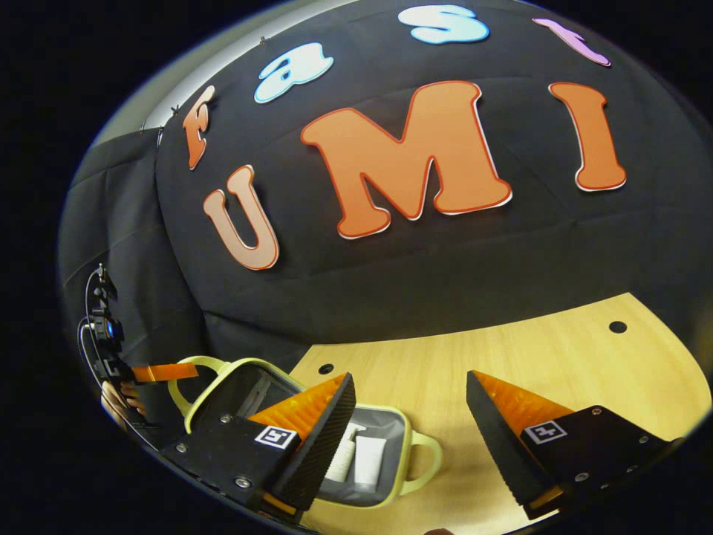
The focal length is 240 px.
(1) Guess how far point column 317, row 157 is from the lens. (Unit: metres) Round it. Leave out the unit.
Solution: 0.44
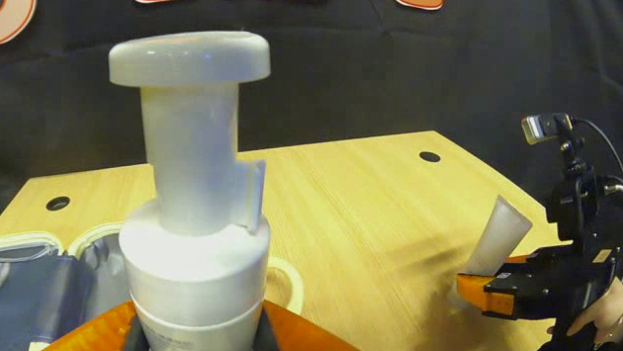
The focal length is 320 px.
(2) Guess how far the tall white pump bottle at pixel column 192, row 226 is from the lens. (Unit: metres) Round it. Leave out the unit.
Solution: 0.08
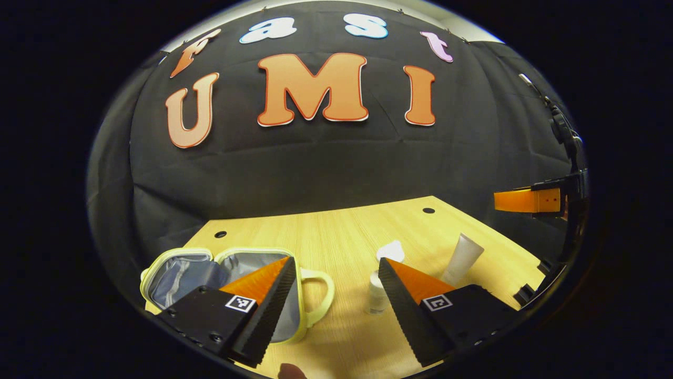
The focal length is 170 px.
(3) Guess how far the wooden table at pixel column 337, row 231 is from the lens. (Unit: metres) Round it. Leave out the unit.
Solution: 0.58
